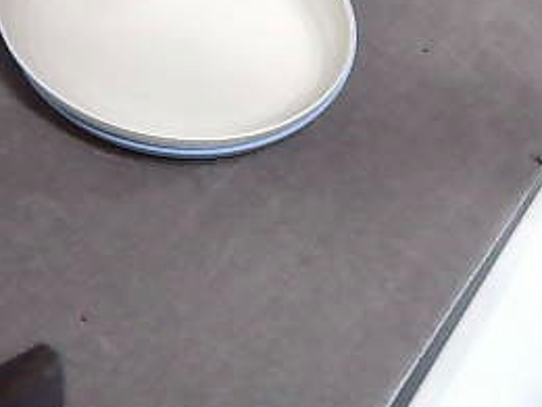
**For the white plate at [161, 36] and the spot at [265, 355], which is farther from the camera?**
The white plate at [161, 36].

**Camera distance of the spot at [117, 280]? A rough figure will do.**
~503mm.

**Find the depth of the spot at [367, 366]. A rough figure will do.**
~492mm.

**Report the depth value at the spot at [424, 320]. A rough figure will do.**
~509mm.

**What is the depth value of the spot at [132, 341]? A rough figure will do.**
~487mm.

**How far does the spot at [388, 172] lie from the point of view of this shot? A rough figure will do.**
~557mm.

